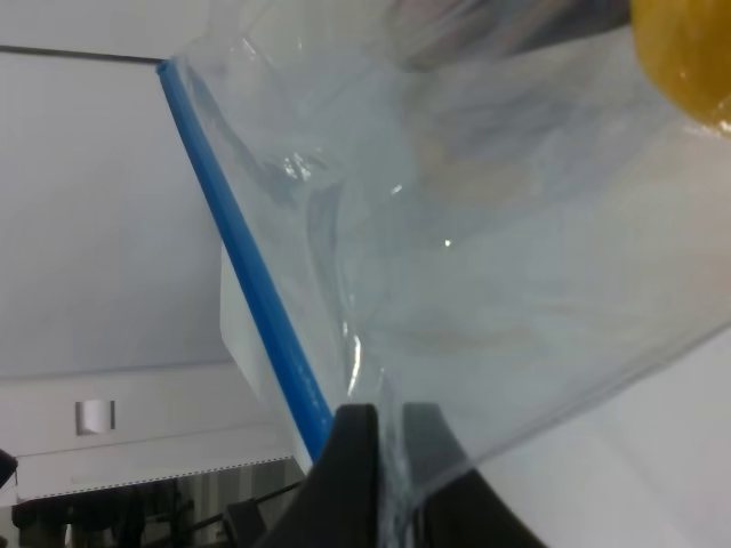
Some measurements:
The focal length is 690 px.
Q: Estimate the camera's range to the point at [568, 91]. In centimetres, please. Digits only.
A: 31.9
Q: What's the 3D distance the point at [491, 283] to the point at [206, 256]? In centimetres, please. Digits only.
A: 60.9
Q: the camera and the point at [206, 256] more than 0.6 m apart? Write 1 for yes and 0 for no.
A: 1
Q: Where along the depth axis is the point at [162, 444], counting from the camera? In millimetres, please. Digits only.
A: 1046
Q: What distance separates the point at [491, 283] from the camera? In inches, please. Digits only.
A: 13.4
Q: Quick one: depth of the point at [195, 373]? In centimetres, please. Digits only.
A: 98.9
